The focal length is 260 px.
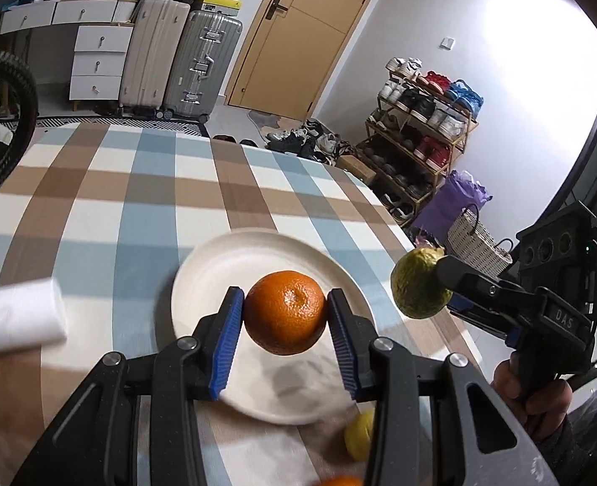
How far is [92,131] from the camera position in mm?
328

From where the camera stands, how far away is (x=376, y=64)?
198.0 centimetres

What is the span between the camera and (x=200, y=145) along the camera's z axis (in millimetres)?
444

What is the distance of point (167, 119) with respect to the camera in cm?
145.6

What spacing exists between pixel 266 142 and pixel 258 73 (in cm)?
80.7

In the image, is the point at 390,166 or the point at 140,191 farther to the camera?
the point at 390,166

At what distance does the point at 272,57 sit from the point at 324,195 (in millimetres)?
2067

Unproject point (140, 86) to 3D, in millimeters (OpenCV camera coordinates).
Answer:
(-1012, -999, 1211)

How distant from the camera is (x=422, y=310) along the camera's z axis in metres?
0.138

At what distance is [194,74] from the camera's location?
1300 mm

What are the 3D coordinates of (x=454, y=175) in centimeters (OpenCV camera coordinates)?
(98.9, -40.6, 137.5)

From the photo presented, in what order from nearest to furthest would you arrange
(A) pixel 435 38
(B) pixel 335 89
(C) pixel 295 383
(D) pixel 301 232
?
(C) pixel 295 383 → (D) pixel 301 232 → (A) pixel 435 38 → (B) pixel 335 89

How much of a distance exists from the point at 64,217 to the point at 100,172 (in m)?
0.104

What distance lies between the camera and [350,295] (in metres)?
0.313

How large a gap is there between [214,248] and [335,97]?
106.63 inches

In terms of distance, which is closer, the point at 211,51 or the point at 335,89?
the point at 211,51

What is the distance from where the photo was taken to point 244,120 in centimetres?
197.3

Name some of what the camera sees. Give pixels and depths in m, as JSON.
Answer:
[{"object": "white plate", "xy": [216, 275], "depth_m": 0.246}, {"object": "bench", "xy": [124, 199], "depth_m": 0.277}, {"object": "orange", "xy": [285, 312], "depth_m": 0.108}]
